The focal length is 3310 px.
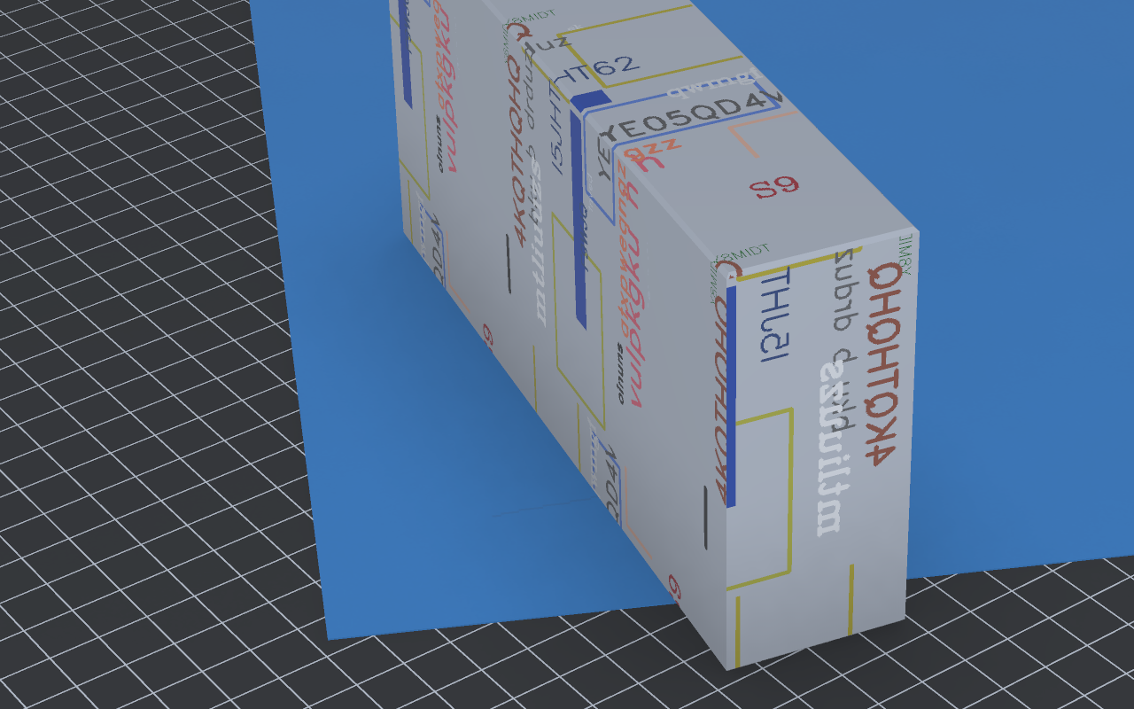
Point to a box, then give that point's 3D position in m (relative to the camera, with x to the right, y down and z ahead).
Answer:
[676,298], at (0.019, -0.010, 0.576)

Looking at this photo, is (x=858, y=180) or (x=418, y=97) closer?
(x=858, y=180)

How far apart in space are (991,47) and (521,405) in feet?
0.61

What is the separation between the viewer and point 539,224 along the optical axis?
637mm

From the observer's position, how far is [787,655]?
0.60m

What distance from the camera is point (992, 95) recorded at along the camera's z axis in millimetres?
773

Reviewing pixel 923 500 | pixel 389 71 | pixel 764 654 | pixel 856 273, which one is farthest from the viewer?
pixel 389 71

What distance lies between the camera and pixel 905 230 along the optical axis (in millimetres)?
562

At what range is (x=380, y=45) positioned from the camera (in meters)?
0.80

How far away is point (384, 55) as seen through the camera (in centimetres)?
79.8

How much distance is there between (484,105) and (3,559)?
0.13 metres

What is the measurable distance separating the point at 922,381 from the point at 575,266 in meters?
0.09

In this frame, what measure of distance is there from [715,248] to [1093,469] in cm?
12.5

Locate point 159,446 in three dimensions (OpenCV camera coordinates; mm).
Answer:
(-82, 18, 663)

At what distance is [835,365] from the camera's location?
57.0 cm

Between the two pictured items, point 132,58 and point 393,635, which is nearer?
point 393,635

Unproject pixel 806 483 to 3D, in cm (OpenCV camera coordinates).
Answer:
(4.2, 2.3, 58.1)

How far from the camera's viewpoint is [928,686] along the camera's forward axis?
1.948 ft
